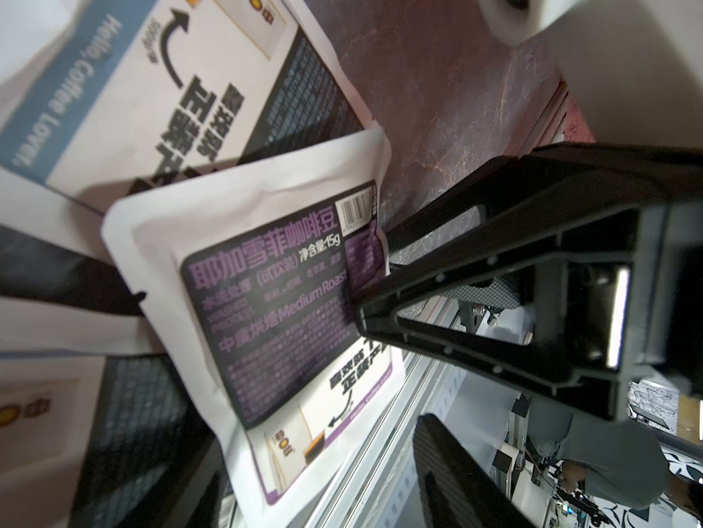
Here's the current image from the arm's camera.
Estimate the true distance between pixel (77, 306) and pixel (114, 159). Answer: 1.2 in.
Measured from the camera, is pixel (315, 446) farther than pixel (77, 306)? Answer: Yes.
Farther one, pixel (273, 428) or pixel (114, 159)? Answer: Pixel (273, 428).
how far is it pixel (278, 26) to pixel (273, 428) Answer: 4.6 in.
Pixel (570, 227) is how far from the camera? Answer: 3.0 in.
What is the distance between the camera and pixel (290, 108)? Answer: 3.7 in.
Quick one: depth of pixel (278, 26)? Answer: 3.4 in.
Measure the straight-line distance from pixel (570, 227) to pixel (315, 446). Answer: 4.1 in.
